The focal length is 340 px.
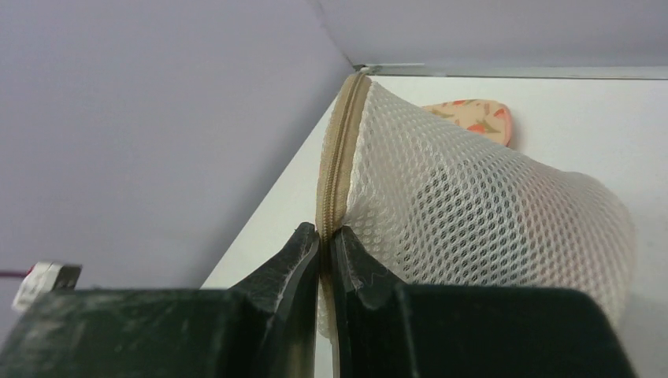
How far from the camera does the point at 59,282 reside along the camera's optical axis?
0.33 meters

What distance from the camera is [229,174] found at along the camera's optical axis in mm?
741

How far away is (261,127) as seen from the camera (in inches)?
29.93

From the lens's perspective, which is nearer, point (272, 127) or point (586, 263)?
point (586, 263)

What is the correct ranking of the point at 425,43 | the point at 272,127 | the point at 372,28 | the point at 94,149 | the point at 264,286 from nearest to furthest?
the point at 264,286 < the point at 94,149 < the point at 425,43 < the point at 372,28 < the point at 272,127

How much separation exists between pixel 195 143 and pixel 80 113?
19.1cm

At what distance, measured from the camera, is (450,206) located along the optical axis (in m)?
0.14

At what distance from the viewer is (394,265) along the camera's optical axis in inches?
5.48

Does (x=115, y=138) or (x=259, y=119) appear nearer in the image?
(x=115, y=138)

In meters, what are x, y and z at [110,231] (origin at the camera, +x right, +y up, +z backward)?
(-0.407, -0.080, -0.624)

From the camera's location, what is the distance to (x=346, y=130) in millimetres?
132

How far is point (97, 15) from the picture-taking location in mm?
535

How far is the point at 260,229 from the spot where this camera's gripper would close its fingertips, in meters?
0.58

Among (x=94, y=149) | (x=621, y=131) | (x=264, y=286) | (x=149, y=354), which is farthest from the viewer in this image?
(x=94, y=149)

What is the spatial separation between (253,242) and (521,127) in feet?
1.71

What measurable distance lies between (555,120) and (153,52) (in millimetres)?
651

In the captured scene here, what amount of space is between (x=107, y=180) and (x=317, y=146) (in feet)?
1.33

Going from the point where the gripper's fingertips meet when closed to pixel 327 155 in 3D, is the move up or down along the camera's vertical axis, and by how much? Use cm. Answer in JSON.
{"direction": "up", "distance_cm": 3.1}

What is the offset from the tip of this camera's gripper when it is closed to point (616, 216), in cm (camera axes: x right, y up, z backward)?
(13.7, 0.5, -0.9)

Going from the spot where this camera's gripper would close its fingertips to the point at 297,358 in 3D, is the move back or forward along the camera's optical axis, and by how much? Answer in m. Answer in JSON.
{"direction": "back", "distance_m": 0.071}

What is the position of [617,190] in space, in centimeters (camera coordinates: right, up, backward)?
(31.9, -0.2, -37.7)

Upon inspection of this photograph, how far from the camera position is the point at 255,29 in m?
0.70

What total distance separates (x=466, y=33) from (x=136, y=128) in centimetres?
59.5

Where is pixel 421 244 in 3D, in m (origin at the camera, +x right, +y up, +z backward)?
(0.036, -0.023, -0.138)

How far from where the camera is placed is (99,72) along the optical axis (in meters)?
0.56

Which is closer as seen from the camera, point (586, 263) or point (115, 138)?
point (586, 263)

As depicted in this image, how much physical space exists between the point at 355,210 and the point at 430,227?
0.03m
